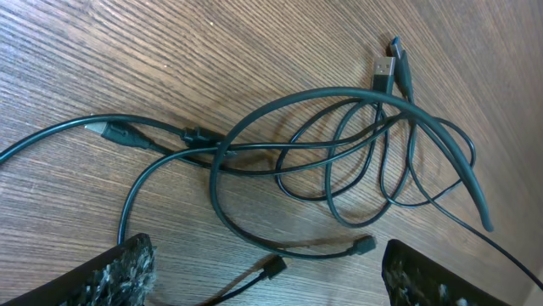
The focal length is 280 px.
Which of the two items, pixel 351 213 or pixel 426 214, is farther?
pixel 426 214

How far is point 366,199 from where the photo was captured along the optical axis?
9.64 inches

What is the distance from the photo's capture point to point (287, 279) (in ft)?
0.727

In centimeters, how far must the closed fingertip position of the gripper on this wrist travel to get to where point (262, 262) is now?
11.9

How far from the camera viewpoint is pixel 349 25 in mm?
187

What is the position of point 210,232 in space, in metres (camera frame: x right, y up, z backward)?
(-0.039, -0.050, -0.176)

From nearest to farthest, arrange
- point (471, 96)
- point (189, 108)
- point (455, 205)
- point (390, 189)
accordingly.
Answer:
point (189, 108) < point (390, 189) < point (471, 96) < point (455, 205)

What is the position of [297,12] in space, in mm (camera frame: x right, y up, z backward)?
(15, 86, -166)

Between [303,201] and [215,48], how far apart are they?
0.121 m

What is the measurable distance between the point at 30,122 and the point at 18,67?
0.89 inches

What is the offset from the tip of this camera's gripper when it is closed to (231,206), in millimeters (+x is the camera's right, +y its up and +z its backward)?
(-25, 0, -83)

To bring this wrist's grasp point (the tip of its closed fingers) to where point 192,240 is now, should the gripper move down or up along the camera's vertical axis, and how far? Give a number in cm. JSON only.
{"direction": "down", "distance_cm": 2.0}

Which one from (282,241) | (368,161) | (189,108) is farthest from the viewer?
(368,161)

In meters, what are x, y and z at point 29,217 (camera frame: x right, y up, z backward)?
(-0.112, -0.029, -0.126)

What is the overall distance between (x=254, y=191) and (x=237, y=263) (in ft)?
0.176

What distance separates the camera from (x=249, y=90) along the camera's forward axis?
0.164 meters

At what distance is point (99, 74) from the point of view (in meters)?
0.125

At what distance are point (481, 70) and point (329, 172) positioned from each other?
0.713 feet

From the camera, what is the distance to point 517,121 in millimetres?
361

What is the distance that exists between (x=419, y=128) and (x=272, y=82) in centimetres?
16.6

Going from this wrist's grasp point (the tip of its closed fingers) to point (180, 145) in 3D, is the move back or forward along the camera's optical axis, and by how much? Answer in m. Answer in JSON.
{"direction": "forward", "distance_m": 0.057}

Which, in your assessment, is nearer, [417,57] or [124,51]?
[124,51]

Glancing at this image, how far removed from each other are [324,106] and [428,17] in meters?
0.125

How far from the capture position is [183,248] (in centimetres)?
16.9

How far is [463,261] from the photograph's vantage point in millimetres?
395

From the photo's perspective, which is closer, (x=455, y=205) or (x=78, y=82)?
(x=78, y=82)

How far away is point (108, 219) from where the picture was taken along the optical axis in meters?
0.143
